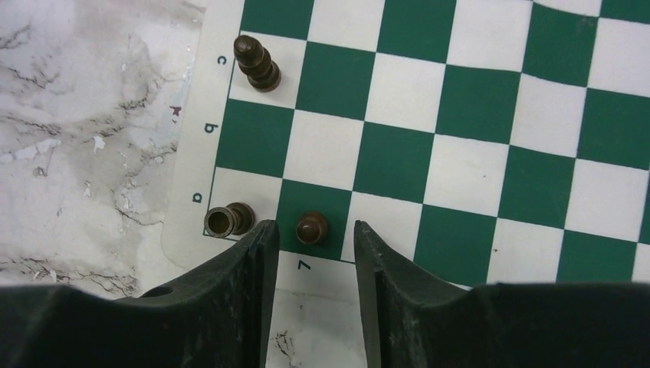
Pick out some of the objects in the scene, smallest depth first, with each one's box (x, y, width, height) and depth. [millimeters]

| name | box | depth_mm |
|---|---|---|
| brown chess piece | [234, 35, 47, 57] | 144 |
| brown chess piece | [296, 212, 32, 33] | 150 |
| brown chess piece | [204, 202, 51, 36] | 152 |
| green and white chessboard | [162, 0, 488, 299] | 172 |

